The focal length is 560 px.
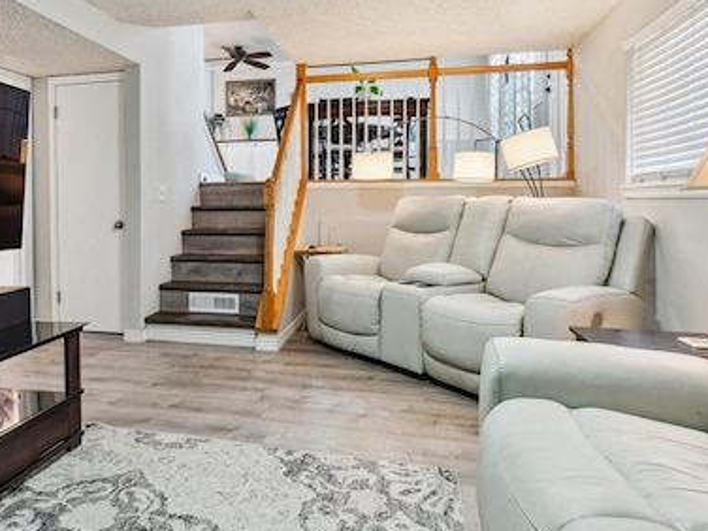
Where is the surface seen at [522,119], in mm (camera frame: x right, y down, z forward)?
(1716, -1547, 6079)

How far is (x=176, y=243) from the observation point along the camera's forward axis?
4750 millimetres

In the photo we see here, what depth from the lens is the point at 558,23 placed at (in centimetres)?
423

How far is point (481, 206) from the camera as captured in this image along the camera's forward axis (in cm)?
420

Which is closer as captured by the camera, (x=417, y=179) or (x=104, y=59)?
(x=104, y=59)

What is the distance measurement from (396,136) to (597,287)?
152 inches

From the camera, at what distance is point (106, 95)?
413 centimetres

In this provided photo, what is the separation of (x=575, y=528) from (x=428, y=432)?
176cm

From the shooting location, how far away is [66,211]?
13.9 feet

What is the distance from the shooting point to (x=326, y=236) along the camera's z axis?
526cm

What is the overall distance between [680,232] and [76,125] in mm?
4113

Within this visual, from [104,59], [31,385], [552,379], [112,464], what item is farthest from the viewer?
[104,59]

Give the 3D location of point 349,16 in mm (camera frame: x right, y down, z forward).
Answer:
(-42, -1757, 3831)

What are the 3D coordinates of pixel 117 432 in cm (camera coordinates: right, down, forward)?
(-109, 77, 250)

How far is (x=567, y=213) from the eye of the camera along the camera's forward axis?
3.61 m

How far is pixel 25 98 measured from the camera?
2.28 metres

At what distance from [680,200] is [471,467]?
173cm

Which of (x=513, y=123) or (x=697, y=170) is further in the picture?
(x=513, y=123)

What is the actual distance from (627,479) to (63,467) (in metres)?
1.93

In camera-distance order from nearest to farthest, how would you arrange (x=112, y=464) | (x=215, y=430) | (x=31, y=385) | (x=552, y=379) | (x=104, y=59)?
(x=552, y=379) < (x=112, y=464) < (x=215, y=430) < (x=31, y=385) < (x=104, y=59)

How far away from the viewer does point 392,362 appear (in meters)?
3.68

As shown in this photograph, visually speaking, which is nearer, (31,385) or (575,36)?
(31,385)

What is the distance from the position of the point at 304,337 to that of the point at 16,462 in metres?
2.67
